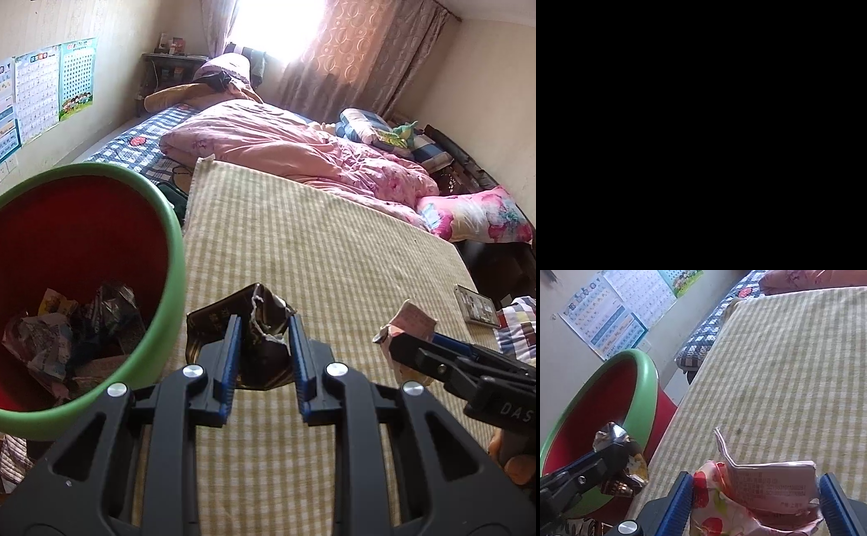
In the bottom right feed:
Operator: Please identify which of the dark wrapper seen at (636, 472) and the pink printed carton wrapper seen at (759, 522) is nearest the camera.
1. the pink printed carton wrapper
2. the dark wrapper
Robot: 1
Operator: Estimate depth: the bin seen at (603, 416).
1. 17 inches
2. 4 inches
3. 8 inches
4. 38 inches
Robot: 1
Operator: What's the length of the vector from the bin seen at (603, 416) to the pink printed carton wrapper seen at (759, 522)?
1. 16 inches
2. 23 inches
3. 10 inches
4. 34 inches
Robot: 1
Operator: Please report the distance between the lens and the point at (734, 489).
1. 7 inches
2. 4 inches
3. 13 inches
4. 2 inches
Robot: 2
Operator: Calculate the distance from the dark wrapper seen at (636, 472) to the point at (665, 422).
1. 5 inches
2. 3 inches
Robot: 1
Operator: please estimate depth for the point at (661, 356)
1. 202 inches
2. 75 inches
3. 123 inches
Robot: 2
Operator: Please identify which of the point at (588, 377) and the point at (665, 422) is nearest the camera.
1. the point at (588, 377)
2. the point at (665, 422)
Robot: 2
